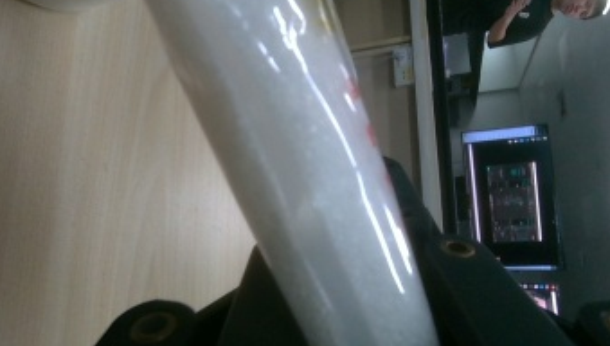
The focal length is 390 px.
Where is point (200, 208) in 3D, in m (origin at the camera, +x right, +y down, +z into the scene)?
(-0.069, 0.023, 0.260)

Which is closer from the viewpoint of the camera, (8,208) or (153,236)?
(8,208)

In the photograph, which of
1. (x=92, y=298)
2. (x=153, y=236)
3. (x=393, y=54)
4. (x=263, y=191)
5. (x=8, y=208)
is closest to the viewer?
(x=263, y=191)

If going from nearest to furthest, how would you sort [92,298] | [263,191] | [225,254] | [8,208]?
[263,191]
[8,208]
[92,298]
[225,254]

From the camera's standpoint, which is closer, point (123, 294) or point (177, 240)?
point (123, 294)

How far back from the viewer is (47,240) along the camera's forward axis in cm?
16.2

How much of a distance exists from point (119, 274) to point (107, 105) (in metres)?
0.084

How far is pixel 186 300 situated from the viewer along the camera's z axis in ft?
0.781

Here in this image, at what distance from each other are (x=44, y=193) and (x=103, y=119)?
47 millimetres

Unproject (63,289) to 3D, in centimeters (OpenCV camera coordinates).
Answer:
(-10.2, 4.9, 16.7)

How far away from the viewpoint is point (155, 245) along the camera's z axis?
0.718 ft

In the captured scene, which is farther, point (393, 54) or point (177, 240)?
point (393, 54)

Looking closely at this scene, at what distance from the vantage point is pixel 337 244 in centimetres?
5.6

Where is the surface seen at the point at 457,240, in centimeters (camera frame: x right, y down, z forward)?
(3.0, 1.3, 7.6)

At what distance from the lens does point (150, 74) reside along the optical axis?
0.226 m

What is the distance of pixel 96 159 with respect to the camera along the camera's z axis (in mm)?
187

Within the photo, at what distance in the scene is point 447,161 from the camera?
107.2 cm

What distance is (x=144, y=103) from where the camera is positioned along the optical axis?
220 mm

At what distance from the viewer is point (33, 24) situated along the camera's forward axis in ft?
0.537

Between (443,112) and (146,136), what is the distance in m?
0.994

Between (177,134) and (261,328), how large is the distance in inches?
8.04

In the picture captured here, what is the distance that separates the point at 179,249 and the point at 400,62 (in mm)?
1044

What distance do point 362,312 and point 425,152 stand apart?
3.546 ft
